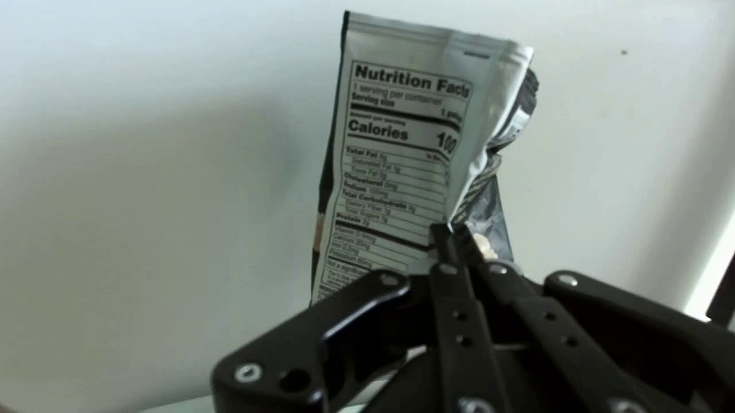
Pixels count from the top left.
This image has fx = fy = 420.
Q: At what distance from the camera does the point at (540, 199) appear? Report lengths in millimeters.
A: 316
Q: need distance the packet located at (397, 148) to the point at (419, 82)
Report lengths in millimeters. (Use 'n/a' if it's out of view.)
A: 25
